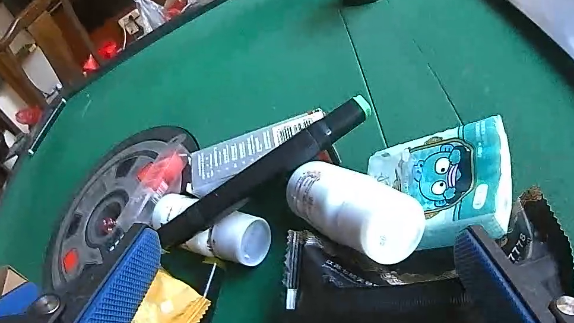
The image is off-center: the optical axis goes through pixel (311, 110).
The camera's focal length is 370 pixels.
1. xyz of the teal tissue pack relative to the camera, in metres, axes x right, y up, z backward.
0.066, -0.021, -0.151
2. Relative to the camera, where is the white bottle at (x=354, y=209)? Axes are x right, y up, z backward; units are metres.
0.019, -0.034, -0.144
